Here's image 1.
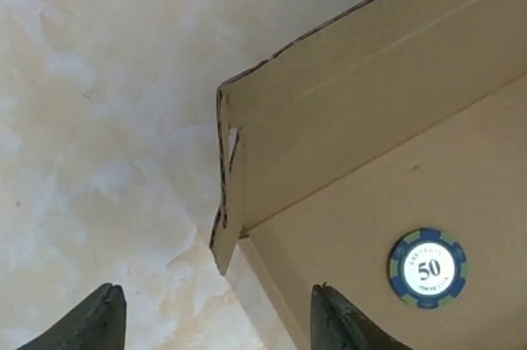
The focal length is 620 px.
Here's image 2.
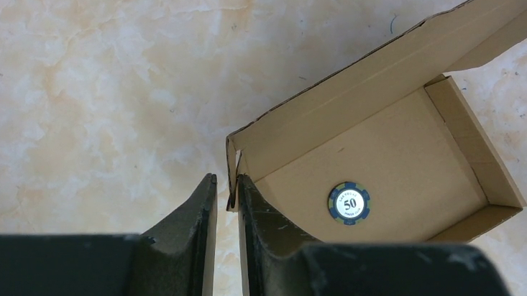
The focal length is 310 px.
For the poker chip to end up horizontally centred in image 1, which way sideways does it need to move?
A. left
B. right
A. left
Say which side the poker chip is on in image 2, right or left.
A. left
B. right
B. right
